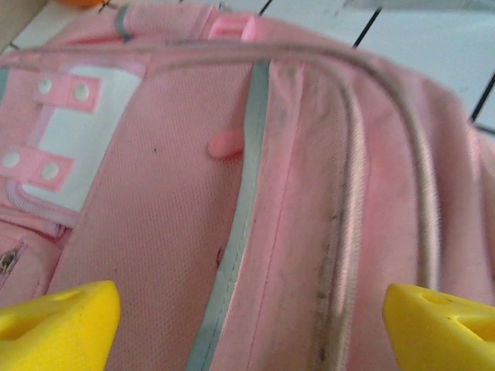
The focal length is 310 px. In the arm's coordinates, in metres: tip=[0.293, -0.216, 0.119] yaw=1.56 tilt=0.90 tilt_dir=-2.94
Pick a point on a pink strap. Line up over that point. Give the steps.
Pink strap: pixel (28, 165)
Where the gripper would land: (268, 303)
Error right in the image ≈ -0.160 m
Error up in the image ≈ 0.087 m
Image right, in the arm's axes = (cos(yaw), sin(yaw)) = (cos(1.56), sin(1.56)) = (0.011, 1.000)
Image up, in the arm's axes = (-sin(yaw), cos(yaw)) = (-1.000, 0.011)
Move = error right × image right + error up × image up = -0.160 × (0.011, 1.000) + 0.087 × (-1.000, 0.011) = (-0.089, -0.159) m
Target = tip + move = (0.293, -0.216) + (-0.089, -0.159) = (0.204, -0.375) m
Distance to move = √((-0.089)² + (-0.159)²) = 0.182 m
Lined up before the move (within 0.02 m)? 0.182 ≥ 0.02, so no
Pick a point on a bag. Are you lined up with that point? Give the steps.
Bag: pixel (209, 147)
Where the gripper would land: (268, 303)
Error right in the image ≈ -0.027 m
Error up in the image ≈ 0.072 m
Image right, in the arm's axes = (cos(yaw), sin(yaw)) = (cos(1.56), sin(1.56)) = (0.011, 1.000)
Image up, in the arm's axes = (-sin(yaw), cos(yaw)) = (-1.000, 0.011)
Move = error right × image right + error up × image up = -0.027 × (0.011, 1.000) + 0.072 × (-1.000, 0.011) = (-0.072, -0.026) m
Target = tip + move = (0.293, -0.216) + (-0.072, -0.026) = (0.221, -0.242) m
Distance to move = √((-0.072)² + (-0.026)²) = 0.077 m
Lined up (within 0.02 m)? 0.077 ≥ 0.02, so no
